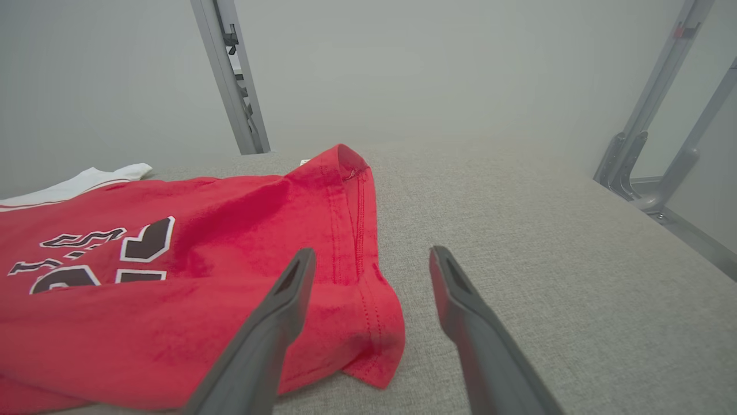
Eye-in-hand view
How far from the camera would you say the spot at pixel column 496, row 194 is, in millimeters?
279 mm.

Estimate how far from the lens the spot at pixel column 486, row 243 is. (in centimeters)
I'd estimate 22 cm.

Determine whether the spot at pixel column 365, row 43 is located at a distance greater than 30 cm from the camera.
yes

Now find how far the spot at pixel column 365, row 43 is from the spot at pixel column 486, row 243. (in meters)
approx 0.53 m

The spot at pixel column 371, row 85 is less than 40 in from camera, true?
yes

